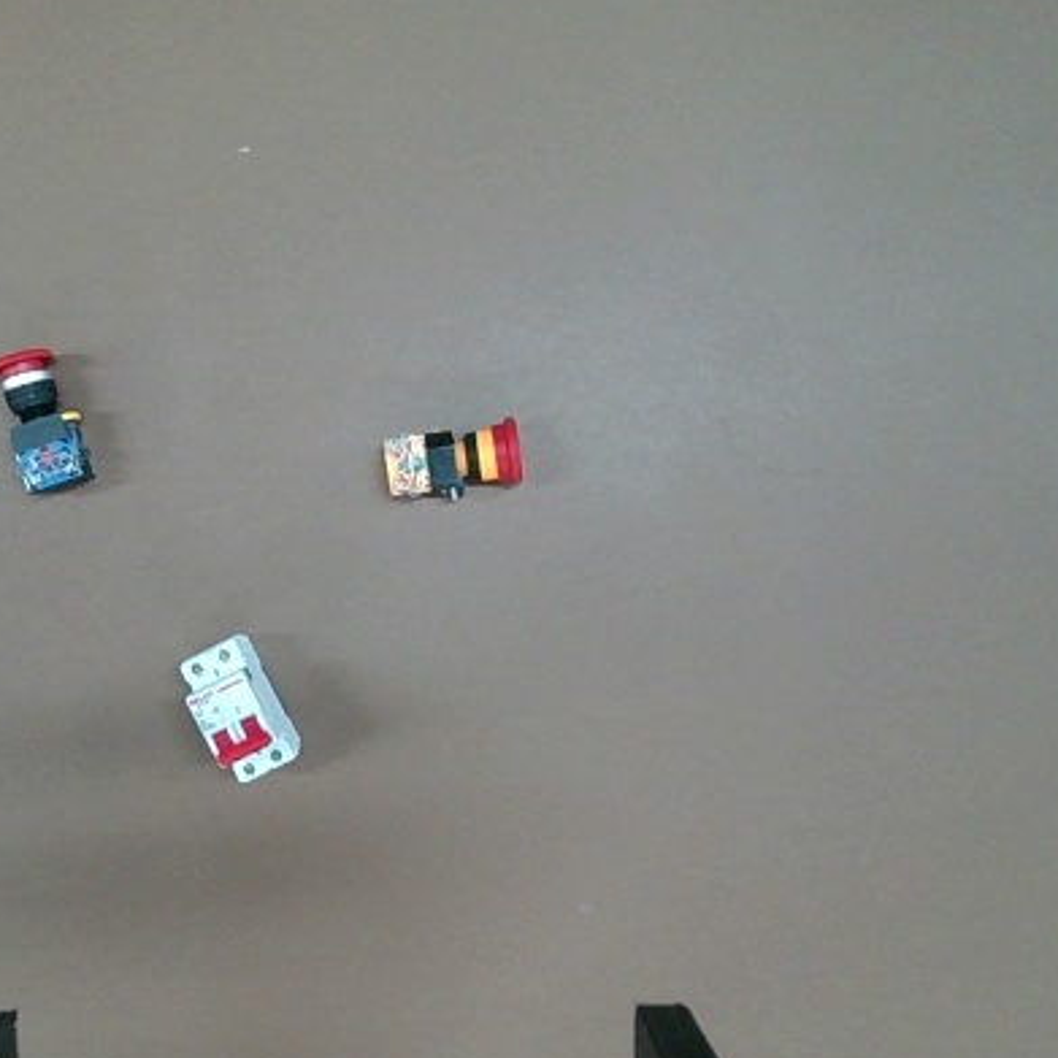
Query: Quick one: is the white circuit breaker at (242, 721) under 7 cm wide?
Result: yes
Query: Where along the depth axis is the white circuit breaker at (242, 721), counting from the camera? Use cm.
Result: Close to 57.0 cm.
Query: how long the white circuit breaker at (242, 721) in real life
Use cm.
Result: I'd guess 7.6 cm.
